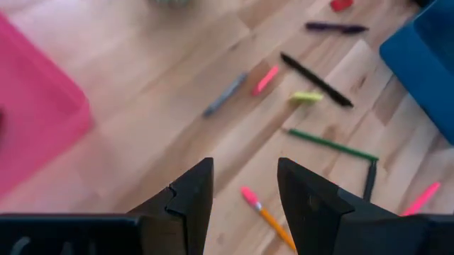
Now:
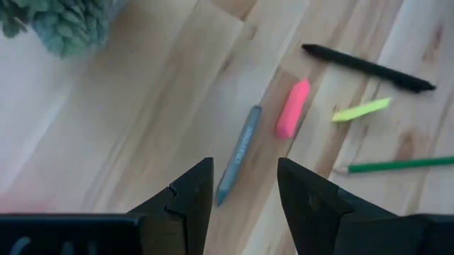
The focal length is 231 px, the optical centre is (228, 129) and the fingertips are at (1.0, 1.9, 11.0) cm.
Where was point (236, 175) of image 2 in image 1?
[221, 104]
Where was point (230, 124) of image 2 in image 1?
[226, 76]
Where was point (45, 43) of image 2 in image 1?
out of view
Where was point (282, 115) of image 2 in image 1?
[258, 84]
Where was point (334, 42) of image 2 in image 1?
[300, 59]
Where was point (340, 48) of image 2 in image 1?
[303, 64]
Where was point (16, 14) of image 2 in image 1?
out of view
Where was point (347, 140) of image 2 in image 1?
[294, 115]
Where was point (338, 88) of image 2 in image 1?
[296, 84]
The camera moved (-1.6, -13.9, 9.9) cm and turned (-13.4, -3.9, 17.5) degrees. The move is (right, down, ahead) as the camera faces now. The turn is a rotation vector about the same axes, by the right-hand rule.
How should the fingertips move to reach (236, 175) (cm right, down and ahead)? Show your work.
In image 1: (221, 104)
Lens distortion: small
Without the rotation = (221, 104) rotated by (13.4, 3.9, -17.5) degrees = (221, 49)
Disparity in y = 49 - 175 = -126 px
Pixels from centre = 49 - 129 = -80 px
Depth = (focal length · move down - pixels from centre · move ahead) / disparity = (231 · (-13.9) - (-80) · 9.9) / (-126) = (-3210.9 - (-792)) / (-126) = -2418.9 / (-126) = 19.2 cm
Right of the camera = (x - centre x) · depth / focal length = (236 - 228) · 19.2 / 231 = 0.7 cm
Down from the camera = (y - centre y) · depth / focal length = (175 - 129) · 19.2 / 231 = 3.8 cm
Offset = (right, down, depth) - fingertips = (0.7, 3.8, 19.2) - (1.0, 1.9, 11.0) = (-0.3, 1.9, 8.2) cm
If I closed now, would that point be between the fingertips? no
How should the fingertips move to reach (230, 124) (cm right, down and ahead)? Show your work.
In image 1: (226, 76)
Lens distortion: small
Without the rotation = (226, 76) rotated by (13.4, 3.9, -17.5) degrees = (216, 17)
Disparity in y = 17 - 124 = -107 px
Pixels from centre = 17 - 129 = -112 px
Depth = (focal length · move down - pixels from centre · move ahead) / disparity = (231 · (-13.9) - (-112) · 9.9) / (-107) = (-3210.9 - (-1108.8)) / (-107) = -2102.1 / (-107) = 19.6 cm
Right of the camera = (x - centre x) · depth / focal length = (230 - 228) · 19.6 / 231 = 0.2 cm
Down from the camera = (y - centre y) · depth / focal length = (124 - 129) · 19.6 / 231 = -0.4 cm
Offset = (right, down, depth) - fingertips = (0.2, -0.4, 19.6) - (1.0, 1.9, 11.0) = (-0.8, -2.3, 8.6) cm
If I closed now, would that point be between the fingertips? no
